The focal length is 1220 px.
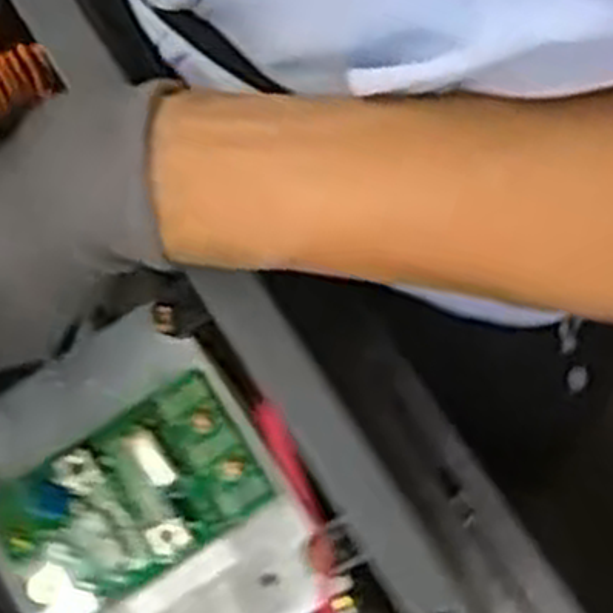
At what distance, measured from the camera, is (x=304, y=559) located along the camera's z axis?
1.554ft

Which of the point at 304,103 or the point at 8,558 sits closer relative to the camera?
the point at 304,103

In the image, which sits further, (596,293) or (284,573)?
(284,573)

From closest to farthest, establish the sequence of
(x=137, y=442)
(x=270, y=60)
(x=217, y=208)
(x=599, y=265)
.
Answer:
1. (x=599, y=265)
2. (x=217, y=208)
3. (x=270, y=60)
4. (x=137, y=442)

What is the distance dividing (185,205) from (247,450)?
0.141 meters

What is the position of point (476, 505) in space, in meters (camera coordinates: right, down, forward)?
(0.093, 0.109, 0.668)

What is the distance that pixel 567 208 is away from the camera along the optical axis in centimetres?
33.1

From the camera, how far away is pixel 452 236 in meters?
0.348

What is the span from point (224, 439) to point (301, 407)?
0.070 m

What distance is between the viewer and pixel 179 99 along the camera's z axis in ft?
1.253

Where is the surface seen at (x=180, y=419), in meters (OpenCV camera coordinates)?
(-0.049, 0.044, 0.480)

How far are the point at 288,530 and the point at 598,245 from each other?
205mm

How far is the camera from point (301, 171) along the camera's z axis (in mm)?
365

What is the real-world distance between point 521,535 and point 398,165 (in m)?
0.369

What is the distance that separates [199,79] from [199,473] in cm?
15.1

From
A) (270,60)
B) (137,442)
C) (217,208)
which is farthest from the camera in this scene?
(137,442)

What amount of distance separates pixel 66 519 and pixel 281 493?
0.083 metres

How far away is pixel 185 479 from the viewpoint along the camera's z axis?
472 millimetres

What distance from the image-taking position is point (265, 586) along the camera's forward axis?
1.559 feet

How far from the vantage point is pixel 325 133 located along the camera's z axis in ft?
1.211

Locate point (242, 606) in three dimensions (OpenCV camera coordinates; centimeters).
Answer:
(-2.5, 11.5, 47.5)

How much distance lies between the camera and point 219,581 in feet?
1.574
